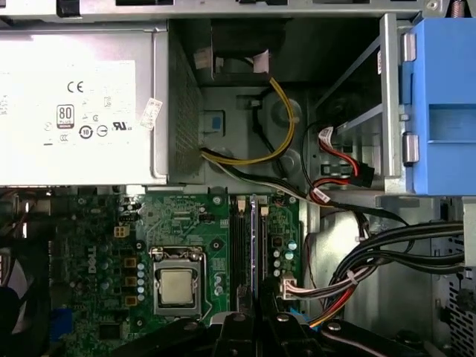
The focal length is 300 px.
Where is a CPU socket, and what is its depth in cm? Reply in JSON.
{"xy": [179, 265], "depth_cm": 27.9}
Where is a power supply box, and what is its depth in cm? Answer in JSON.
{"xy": [101, 100], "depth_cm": 14.5}
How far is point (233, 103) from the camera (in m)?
0.30
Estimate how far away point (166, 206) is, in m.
0.29
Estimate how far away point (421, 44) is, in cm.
13.4
